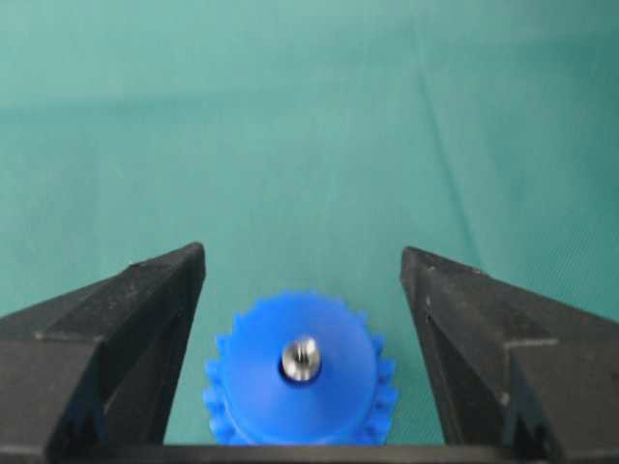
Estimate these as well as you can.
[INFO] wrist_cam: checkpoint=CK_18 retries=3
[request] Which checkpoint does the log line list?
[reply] The log line lists checkpoint CK_18.
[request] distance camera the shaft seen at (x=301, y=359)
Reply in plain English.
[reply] As far as I can tell, the shaft seen at (x=301, y=359) is 0.194 m from the camera.
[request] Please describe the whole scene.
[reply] A blue, toothed, gear-like part sits on a green surface, with a shiny rounded metal piece at its center. Two dark gripper fingers reach in from the lower left and lower right, on either side of the blue part.
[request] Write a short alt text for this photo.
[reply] Two dark gripper fingers on either side of a blue toothed part on a green surface.
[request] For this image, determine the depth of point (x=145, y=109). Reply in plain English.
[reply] Point (x=145, y=109) appears at a camera distance of 0.302 m.
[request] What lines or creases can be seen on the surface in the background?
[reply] The surface has faint straight crease lines, one running across near the top and another running down the right side.
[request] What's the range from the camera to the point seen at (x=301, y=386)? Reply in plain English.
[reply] The camera is separated from the point seen at (x=301, y=386) by 0.193 m.
